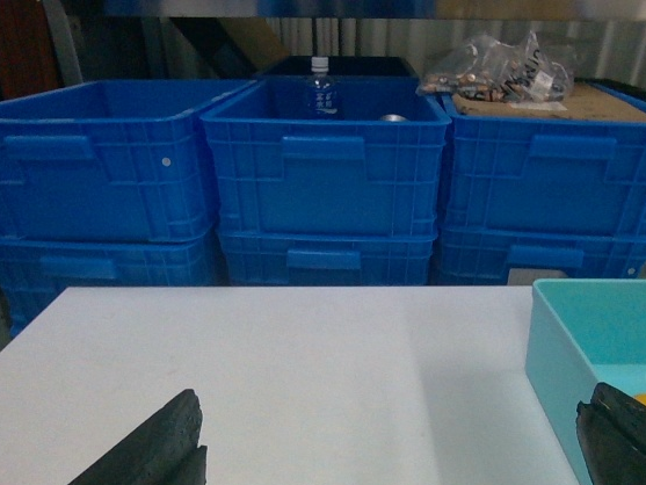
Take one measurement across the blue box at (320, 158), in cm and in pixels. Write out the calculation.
Physical span ≈ 29.0 cm
Edges: (215, 158), (440, 158)
Span in pixels = 440 - 215 = 225 px
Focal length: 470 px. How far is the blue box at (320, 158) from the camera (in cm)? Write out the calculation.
Distance = focal length · physical span / span in pixels = 470 · 29.0 / 225 = 60.6 cm
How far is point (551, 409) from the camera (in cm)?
41.8
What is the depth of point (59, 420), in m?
0.43
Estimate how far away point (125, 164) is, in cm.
56.5
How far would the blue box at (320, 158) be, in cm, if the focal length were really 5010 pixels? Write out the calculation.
Distance = focal length · physical span / span in pixels = 5010 · 29.0 / 225 = 645.7 cm
